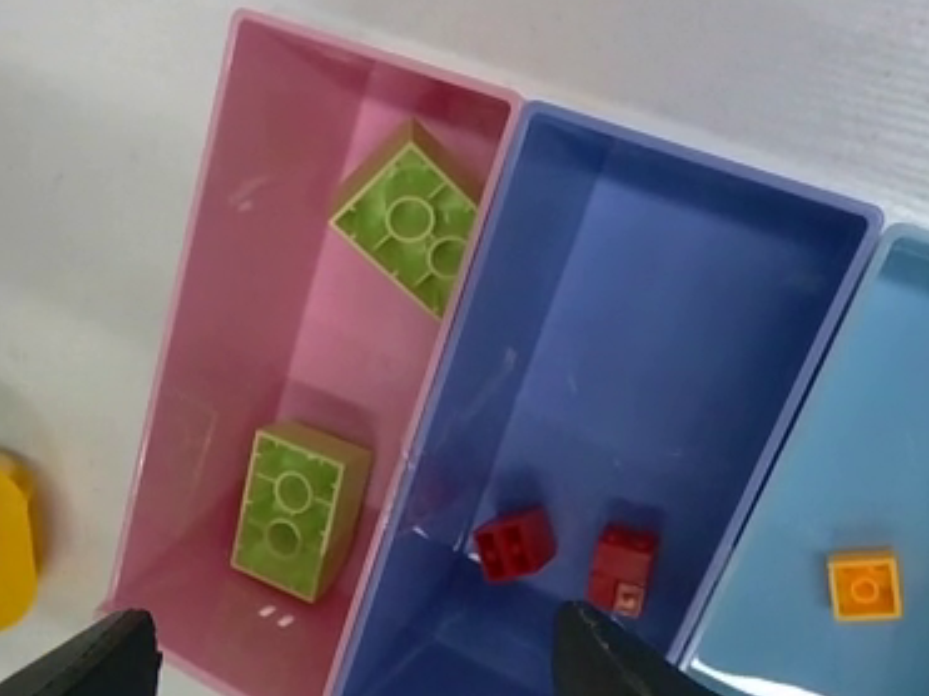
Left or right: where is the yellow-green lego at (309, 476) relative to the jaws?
Left.
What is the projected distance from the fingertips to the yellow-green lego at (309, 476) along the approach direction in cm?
11.8 cm.
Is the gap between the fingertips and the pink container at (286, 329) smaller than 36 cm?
Yes.
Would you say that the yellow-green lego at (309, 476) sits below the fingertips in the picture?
No.
